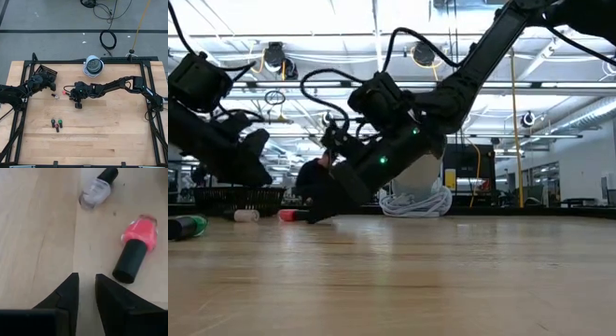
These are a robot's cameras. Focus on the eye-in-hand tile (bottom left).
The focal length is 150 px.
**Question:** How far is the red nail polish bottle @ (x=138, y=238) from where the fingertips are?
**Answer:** About 51 millimetres.

